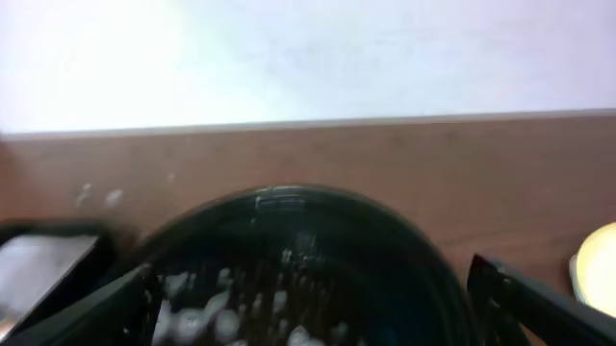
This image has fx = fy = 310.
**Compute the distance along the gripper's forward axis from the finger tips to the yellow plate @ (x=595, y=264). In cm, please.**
14.9

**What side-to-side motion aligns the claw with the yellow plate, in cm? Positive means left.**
-26.0

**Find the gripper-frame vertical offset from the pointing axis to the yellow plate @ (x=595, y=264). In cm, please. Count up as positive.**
-12.1

